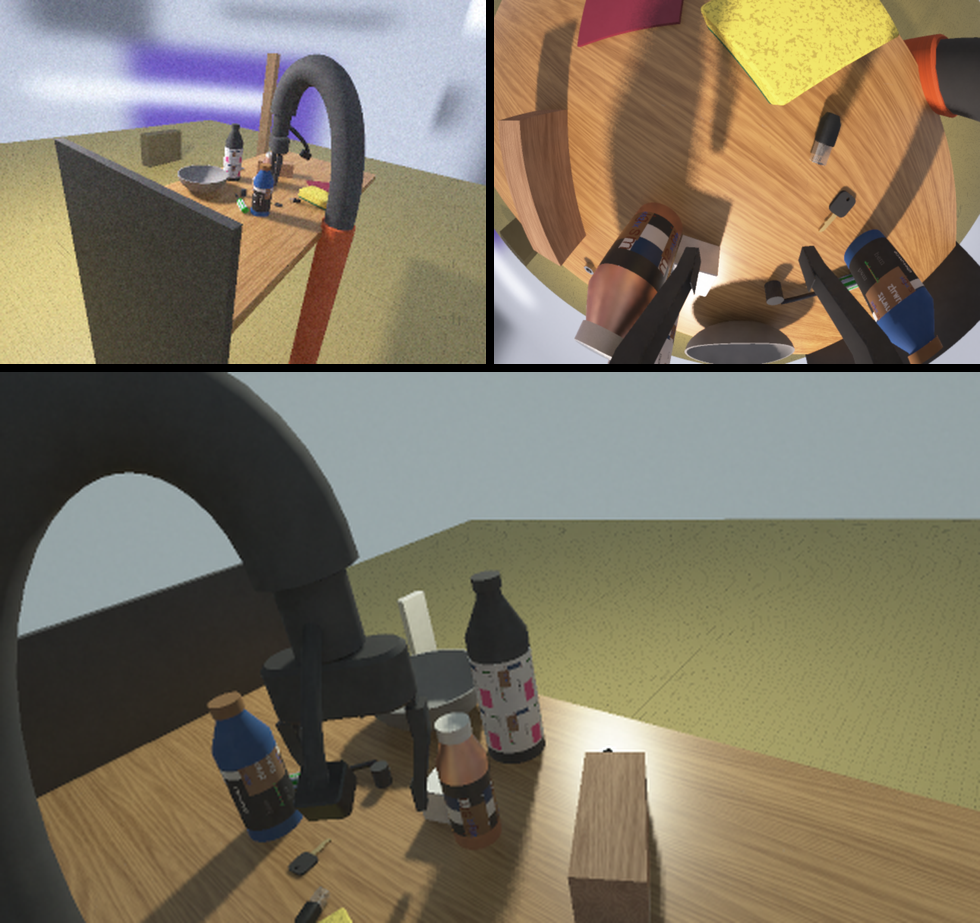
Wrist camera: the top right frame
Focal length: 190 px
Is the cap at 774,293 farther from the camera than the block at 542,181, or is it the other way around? the cap
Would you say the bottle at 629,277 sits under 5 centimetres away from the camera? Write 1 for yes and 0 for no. 0
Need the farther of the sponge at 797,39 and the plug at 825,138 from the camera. the plug
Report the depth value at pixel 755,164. 13.8 centimetres
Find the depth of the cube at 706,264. 14.4 centimetres
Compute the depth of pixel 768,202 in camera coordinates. 15.1 centimetres
